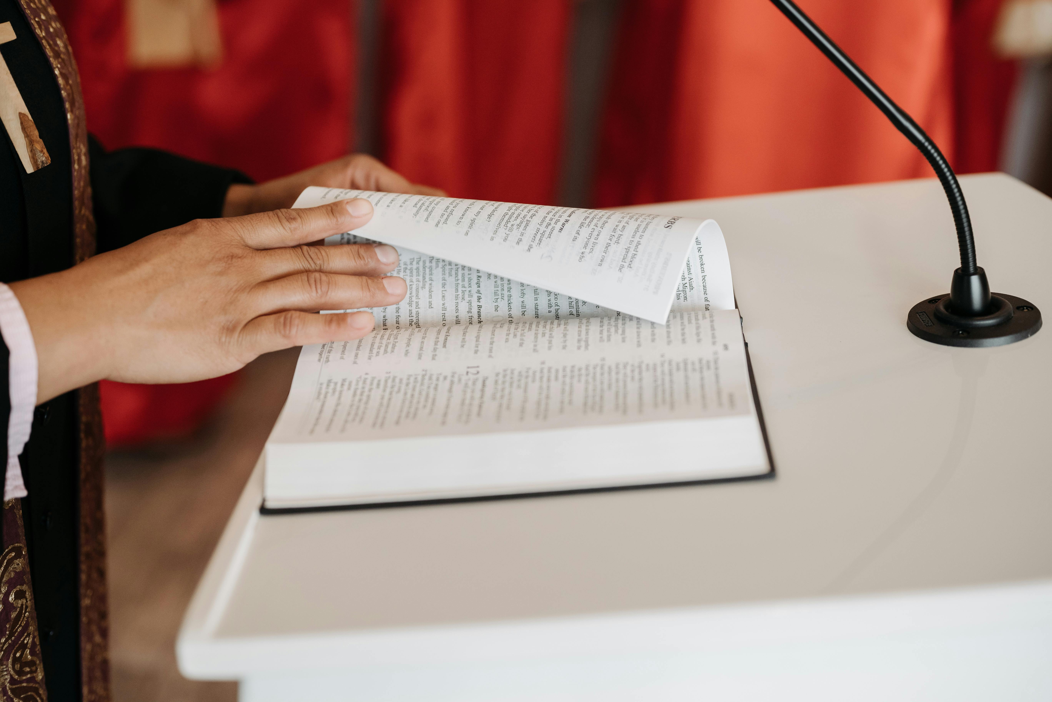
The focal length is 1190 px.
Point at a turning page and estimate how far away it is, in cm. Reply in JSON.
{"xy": [540, 244], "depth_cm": 59.5}
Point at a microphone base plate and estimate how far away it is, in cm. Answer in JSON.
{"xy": [974, 334], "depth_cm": 57.8}
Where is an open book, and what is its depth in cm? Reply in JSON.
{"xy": [524, 359], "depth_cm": 55.6}
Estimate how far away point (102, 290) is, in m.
0.561
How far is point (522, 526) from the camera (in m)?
0.487
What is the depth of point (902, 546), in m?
0.461
